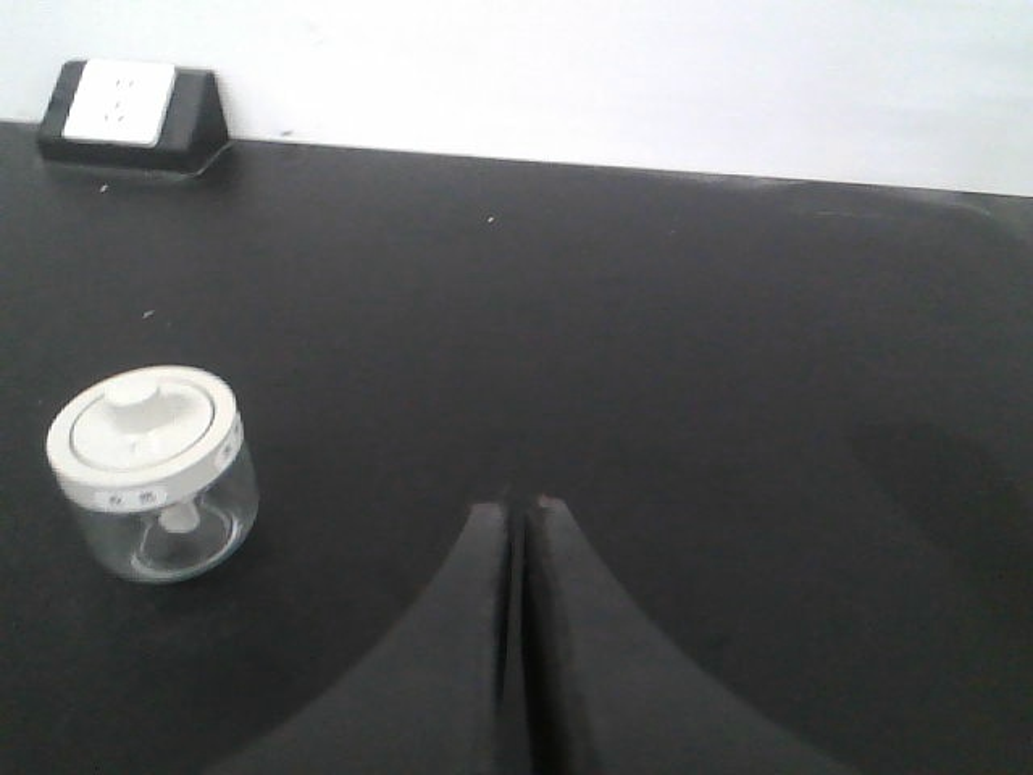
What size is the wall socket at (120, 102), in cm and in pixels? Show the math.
True span ≈ 9.0 cm
Edge pixels: (72, 98), (167, 106)
Apparent span = √((167 - 72)² + (106 - 98)²) = 95 px
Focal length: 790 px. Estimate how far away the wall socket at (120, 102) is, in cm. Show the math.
Distance from the camera = focal length × true span / apparent span = 790 × 9.0 / 95 = 74.8 cm
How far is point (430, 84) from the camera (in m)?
0.763
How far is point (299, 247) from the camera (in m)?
0.649
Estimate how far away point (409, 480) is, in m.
0.450
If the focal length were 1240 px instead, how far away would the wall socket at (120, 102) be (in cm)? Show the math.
Distance from the camera = focal length × true span / apparent span = 1240 × 9.0 / 95 = 117.5 cm
